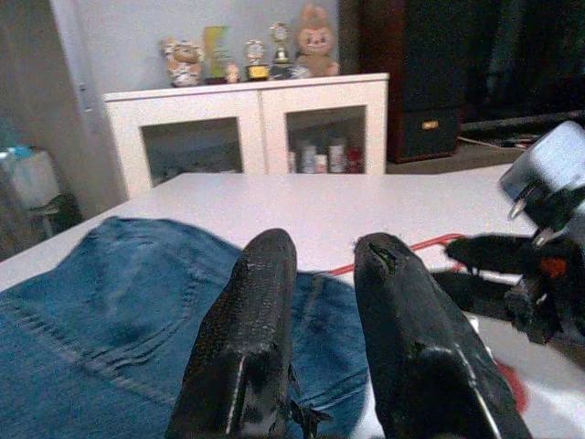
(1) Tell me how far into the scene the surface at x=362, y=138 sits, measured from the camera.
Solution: About 109.1 cm.
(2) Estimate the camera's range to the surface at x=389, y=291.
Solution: About 7.1 cm.
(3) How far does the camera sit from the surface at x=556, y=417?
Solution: About 20.2 cm.
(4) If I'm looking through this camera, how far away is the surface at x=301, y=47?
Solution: About 123.7 cm.
